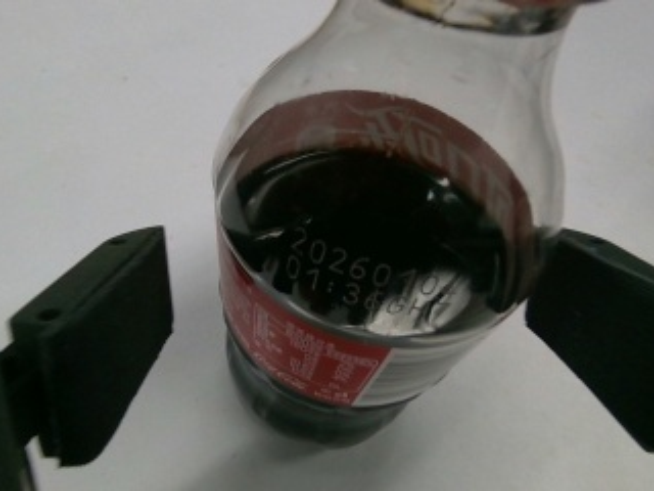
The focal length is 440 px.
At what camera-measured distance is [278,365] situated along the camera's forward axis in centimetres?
8.5

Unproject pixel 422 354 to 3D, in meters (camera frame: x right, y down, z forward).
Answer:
(0.016, 0.019, 0.076)

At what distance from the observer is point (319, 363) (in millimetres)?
78

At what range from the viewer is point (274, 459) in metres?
0.143

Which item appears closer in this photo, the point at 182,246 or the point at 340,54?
the point at 340,54

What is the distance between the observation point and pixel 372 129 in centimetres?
6.9

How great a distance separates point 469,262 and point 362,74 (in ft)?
0.112

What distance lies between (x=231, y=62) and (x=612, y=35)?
11.66 inches

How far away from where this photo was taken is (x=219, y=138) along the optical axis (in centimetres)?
22.1

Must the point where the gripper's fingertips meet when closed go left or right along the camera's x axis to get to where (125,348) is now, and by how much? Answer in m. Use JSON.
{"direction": "left", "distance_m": 0.045}

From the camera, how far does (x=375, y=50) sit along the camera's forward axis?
0.065m

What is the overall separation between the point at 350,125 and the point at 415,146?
0.011 meters

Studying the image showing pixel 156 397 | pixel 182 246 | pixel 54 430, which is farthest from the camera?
pixel 182 246

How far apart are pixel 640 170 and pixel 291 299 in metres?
0.267

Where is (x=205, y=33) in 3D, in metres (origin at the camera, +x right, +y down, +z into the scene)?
(-0.074, -0.130, 0.268)

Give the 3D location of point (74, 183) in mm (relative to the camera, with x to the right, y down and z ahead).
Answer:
(-111, -27, 191)

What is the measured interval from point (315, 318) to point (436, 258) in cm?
2.1

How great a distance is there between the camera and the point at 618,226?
0.227 m

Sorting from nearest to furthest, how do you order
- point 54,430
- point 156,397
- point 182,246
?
point 54,430
point 156,397
point 182,246

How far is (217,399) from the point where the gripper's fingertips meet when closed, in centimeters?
7.5

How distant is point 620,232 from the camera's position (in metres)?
0.225

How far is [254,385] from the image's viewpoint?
4.30 inches

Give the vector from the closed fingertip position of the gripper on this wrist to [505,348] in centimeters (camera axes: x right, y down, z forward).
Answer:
(6.3, 3.5, 6.6)

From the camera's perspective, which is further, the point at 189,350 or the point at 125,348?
the point at 189,350

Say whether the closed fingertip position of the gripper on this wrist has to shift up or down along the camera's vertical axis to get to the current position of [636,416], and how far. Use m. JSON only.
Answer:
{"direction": "down", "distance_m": 0.023}

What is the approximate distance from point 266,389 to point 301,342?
0.031 metres

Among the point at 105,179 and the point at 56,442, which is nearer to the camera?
the point at 56,442
